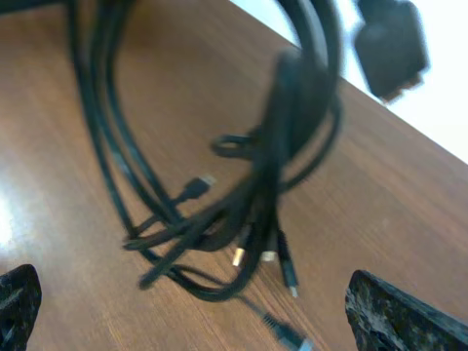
[request] how much up/down does the arm need to go, in the gripper's frame, to face the plug seen at (390, 48) straight on
In metres, please.
[reply] 0.067 up
[request] distance camera the plug seen at (390, 48)
In metres, please.
[reply] 0.083
[request] Before grasping the plug seen at (390, 48), should you move the gripper right? (yes/no)
[reply] Yes
